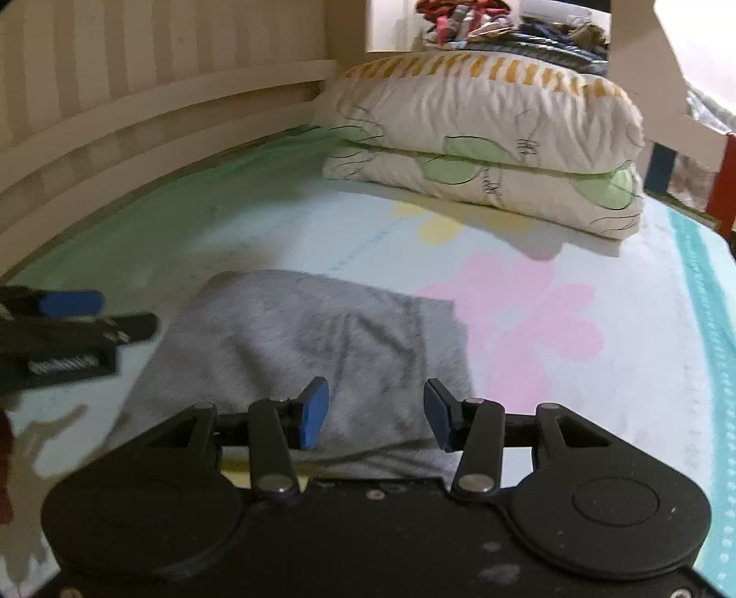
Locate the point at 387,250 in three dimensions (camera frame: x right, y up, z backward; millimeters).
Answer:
(13, 77, -499)

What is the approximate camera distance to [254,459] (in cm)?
6.3

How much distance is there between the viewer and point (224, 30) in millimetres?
621

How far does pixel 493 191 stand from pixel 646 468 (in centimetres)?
59.6

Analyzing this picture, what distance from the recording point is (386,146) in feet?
2.111

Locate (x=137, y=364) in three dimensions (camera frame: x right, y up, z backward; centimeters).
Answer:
(-27.5, -6.9, -31.5)

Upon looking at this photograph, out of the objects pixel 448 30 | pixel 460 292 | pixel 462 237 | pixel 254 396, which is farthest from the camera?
pixel 448 30

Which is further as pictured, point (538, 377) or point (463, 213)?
point (463, 213)

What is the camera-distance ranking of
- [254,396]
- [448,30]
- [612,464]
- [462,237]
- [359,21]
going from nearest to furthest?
[612,464] < [254,396] < [462,237] < [359,21] < [448,30]

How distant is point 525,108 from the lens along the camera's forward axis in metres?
0.457

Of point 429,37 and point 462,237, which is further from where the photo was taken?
point 429,37

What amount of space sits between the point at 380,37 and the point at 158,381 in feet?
4.317

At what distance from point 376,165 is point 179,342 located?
52.6cm

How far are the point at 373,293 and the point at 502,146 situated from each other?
1.207 feet

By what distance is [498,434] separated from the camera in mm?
73

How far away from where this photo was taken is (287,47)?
0.819m

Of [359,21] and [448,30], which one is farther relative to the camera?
[448,30]

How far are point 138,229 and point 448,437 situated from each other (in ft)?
2.382

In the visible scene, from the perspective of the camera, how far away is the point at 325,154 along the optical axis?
856 mm

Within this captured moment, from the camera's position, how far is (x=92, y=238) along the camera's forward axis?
1.762 ft

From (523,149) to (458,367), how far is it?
0.415 m

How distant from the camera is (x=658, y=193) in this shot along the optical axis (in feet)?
2.337

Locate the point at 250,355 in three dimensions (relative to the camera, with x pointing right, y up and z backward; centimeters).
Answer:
(-10.8, -4.3, -27.1)
